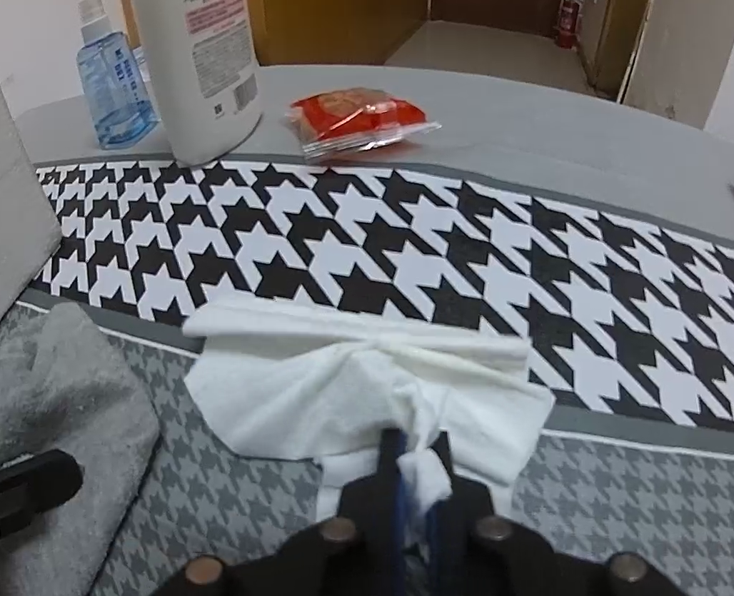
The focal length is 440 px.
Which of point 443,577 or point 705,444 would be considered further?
point 705,444

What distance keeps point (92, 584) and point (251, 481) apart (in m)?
0.071

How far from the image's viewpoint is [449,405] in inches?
4.94

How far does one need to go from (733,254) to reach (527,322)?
0.145 m

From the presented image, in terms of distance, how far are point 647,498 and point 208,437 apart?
145 millimetres

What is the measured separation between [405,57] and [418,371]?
2.747 m

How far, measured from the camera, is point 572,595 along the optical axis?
0.053 metres

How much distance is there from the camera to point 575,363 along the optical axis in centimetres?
14.3

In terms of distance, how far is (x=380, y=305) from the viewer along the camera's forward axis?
0.543 ft

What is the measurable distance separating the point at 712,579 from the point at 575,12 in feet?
11.774

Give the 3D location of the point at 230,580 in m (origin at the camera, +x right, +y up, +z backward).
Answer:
(-0.027, -0.051, -0.065)

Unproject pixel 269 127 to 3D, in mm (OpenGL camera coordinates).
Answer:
(-66, 113, -271)

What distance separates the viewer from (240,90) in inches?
9.48

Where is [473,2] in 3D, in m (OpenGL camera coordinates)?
(0.776, 2.405, -2.864)

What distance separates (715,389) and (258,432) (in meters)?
0.170

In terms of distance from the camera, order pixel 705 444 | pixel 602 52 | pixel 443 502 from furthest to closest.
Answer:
pixel 602 52
pixel 705 444
pixel 443 502

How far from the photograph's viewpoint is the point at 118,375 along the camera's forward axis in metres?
0.139

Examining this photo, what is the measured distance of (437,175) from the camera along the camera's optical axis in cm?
22.0

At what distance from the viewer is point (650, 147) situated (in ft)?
0.808

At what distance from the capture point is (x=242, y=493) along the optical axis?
12.1 cm

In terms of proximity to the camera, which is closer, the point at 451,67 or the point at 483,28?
the point at 451,67

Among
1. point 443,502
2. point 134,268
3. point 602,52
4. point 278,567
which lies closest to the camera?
point 278,567

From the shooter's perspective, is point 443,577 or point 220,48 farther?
point 220,48
